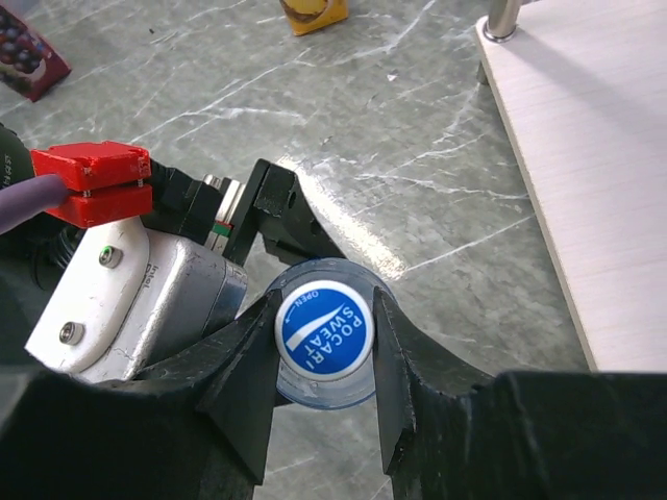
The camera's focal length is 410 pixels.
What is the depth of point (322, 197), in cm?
43.6
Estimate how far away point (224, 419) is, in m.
0.076
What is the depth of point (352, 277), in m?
0.156
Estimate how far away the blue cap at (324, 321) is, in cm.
11.9
